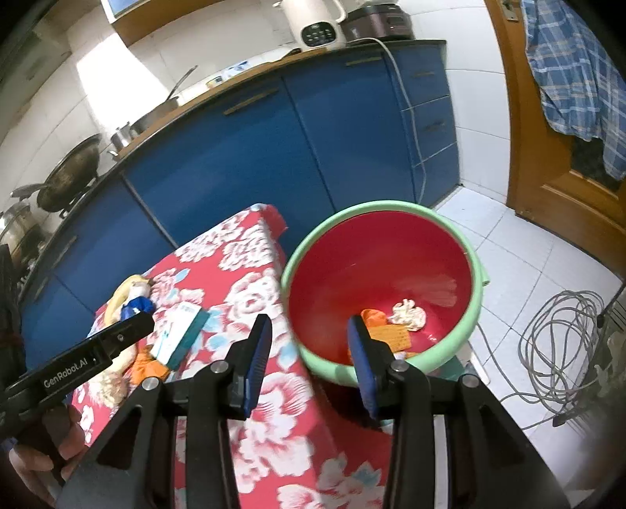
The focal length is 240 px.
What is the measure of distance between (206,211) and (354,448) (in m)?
0.598

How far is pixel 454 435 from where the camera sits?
5.1cm

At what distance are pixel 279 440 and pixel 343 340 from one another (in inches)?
11.84

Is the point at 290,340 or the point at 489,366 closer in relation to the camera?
the point at 290,340

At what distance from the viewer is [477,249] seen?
31.60 inches

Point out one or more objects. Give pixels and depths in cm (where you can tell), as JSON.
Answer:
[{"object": "coiled grey cable", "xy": [559, 336]}, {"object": "white barcode box", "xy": [178, 329], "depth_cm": 26.0}, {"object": "white tissue wad", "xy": [409, 314], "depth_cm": 42.8}]

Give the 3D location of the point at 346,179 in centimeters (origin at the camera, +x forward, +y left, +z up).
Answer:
(73.9, -11.4, 25.6)

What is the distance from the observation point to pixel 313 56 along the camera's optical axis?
18.64 inches

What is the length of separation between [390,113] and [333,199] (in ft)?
1.223

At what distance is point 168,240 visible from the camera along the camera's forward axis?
0.566 metres

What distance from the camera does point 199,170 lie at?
0.520m

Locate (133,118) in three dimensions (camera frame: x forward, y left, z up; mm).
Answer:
(672, 750, 598)

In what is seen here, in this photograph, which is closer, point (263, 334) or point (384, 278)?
point (263, 334)

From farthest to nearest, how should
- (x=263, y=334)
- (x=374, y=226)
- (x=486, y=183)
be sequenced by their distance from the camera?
(x=486, y=183) > (x=374, y=226) > (x=263, y=334)

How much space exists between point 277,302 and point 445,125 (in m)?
1.064

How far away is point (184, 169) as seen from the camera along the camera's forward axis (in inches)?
19.71

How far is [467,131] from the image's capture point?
83.3 cm

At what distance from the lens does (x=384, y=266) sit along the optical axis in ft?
1.309
